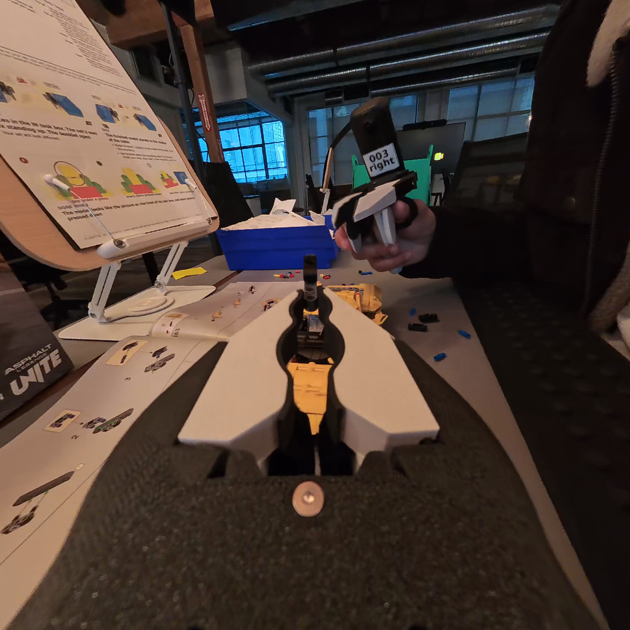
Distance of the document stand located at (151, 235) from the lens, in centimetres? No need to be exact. 37 centimetres.
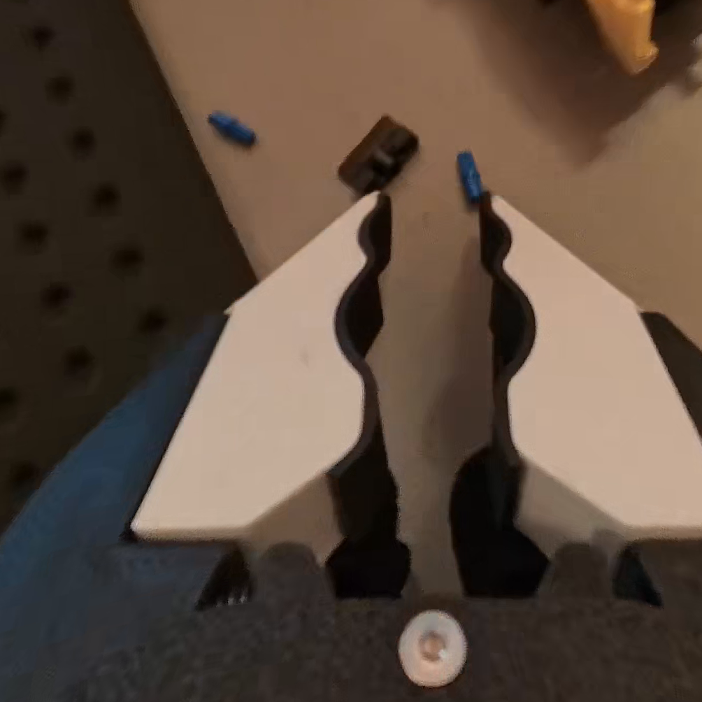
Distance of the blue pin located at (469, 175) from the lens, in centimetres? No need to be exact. 16 centimetres.
